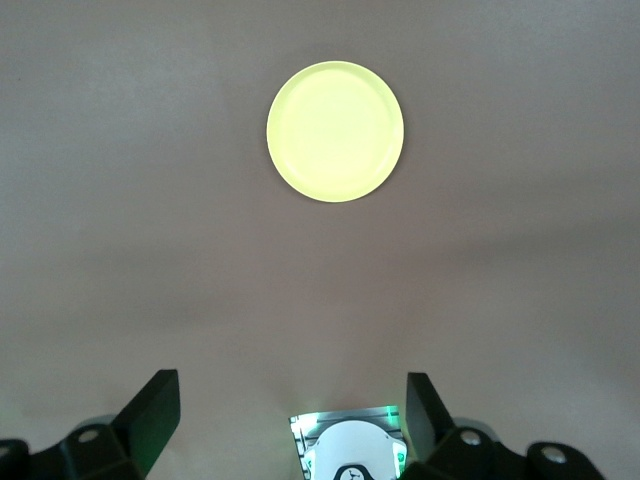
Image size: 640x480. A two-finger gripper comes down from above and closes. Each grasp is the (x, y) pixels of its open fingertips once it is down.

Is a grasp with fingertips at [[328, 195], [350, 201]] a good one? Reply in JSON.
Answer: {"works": false, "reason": "too_narrow"}

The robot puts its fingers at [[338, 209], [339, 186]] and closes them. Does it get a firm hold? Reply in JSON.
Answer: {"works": true}

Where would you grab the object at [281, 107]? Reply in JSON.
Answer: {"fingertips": [[328, 55], [328, 87]]}

